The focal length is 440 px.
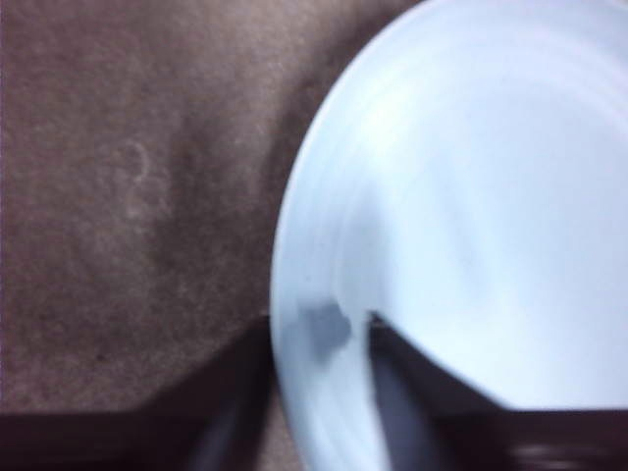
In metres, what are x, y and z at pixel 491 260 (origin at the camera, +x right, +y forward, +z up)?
(0.059, 0.156, -0.008)

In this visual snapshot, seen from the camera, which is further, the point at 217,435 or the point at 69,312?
the point at 69,312

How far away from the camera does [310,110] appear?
0.150m

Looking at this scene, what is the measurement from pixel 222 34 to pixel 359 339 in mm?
106

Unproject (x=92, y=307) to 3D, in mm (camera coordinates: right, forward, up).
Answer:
(-64, 126, -20)

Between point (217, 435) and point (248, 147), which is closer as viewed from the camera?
point (217, 435)

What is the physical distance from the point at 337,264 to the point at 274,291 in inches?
0.86

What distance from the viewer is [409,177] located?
0.486 ft

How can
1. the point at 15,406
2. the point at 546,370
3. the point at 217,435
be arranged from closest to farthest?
the point at 217,435 → the point at 15,406 → the point at 546,370

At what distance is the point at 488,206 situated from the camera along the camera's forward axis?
0.157 metres

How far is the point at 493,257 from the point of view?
15.6 cm

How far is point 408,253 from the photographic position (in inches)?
5.77

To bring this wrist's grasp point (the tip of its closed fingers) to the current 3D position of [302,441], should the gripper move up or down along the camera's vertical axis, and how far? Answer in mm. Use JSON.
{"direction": "down", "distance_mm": 32}

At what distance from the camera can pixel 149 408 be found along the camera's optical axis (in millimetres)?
80

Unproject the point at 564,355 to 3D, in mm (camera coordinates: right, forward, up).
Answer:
(87, 161, -43)

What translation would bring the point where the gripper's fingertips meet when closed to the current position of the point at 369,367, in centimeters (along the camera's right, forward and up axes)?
(1.5, 0.6, -1.4)

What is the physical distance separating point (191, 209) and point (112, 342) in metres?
0.044

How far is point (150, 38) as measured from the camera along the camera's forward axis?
0.137 meters

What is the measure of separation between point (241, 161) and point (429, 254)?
0.225 ft

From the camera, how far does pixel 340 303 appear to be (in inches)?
5.40

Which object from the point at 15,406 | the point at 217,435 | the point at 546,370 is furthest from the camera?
the point at 546,370

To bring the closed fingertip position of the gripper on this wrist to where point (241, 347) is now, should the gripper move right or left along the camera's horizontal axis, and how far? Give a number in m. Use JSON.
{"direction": "left", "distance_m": 0.019}

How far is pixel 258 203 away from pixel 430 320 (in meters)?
0.068

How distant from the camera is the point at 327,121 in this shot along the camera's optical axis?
0.456 ft

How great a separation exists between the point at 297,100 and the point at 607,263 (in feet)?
0.432

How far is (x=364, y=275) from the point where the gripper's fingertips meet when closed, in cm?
2.2

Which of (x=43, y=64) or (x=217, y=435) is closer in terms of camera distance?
(x=217, y=435)
